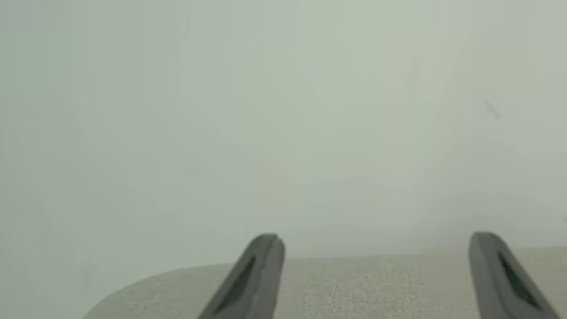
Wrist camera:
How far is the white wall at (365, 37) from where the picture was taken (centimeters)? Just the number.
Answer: 59.0
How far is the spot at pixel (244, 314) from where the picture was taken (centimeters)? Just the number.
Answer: 8.1
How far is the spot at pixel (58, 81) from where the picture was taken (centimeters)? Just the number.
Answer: 66.8
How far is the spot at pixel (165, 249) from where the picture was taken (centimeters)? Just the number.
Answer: 73.8
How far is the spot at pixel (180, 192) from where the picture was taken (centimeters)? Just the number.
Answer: 70.1
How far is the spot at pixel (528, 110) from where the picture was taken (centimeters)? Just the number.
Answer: 58.9
